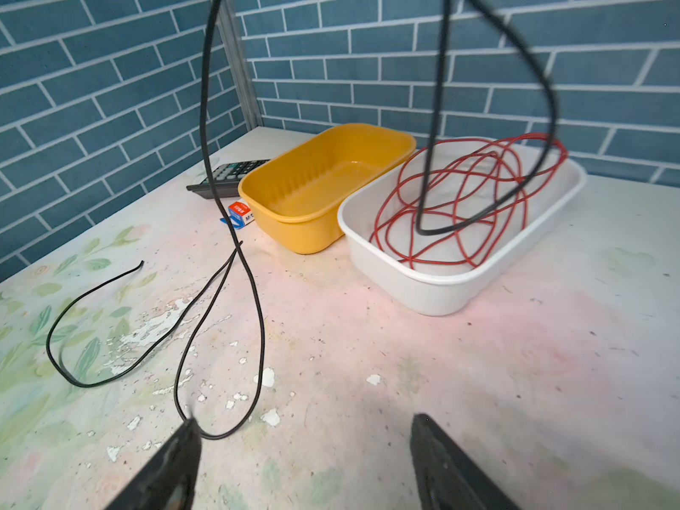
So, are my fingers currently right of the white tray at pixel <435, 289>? No
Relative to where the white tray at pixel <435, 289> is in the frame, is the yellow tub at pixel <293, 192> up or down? Up
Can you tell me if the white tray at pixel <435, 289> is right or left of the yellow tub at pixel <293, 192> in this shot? Right
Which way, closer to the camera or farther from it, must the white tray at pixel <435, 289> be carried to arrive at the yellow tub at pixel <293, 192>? Farther
